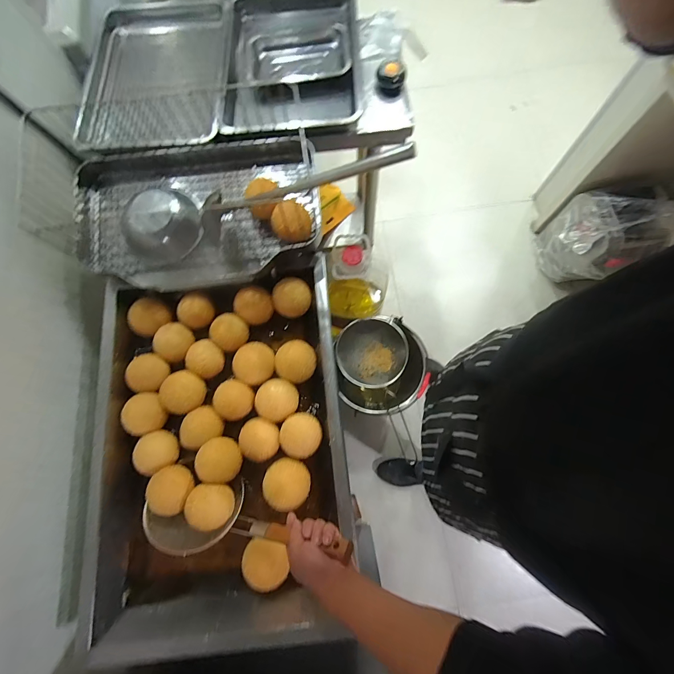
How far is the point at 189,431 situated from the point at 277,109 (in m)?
0.749

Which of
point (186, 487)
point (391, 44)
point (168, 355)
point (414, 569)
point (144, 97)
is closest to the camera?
point (186, 487)

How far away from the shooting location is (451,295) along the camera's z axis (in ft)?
5.131

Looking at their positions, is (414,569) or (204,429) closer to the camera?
(204,429)

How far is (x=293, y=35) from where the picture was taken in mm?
900

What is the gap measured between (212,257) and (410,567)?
3.844 ft

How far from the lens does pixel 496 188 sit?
1735 mm

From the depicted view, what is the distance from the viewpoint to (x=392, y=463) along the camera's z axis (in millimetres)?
1322

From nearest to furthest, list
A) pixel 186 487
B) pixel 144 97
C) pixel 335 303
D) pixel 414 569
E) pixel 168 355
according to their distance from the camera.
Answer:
1. pixel 186 487
2. pixel 168 355
3. pixel 144 97
4. pixel 414 569
5. pixel 335 303

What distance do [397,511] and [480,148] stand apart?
1.738m

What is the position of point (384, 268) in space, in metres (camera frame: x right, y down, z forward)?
(0.211, -0.308, 1.538)

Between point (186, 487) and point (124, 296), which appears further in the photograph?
point (124, 296)

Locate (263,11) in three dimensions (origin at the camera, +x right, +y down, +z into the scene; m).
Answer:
(-0.200, -0.882, 0.928)

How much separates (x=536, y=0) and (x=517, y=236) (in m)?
1.435

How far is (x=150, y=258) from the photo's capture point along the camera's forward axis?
0.727m

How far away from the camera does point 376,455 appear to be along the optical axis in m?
1.318

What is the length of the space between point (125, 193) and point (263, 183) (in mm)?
340

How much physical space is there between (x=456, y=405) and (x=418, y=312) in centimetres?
108.7

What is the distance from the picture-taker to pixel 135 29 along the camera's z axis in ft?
2.998

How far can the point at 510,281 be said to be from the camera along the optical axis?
155.8cm

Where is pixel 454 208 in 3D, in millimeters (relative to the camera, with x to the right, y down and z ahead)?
(560, -612, 1640)

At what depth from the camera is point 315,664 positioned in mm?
728

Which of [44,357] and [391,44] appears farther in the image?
[391,44]
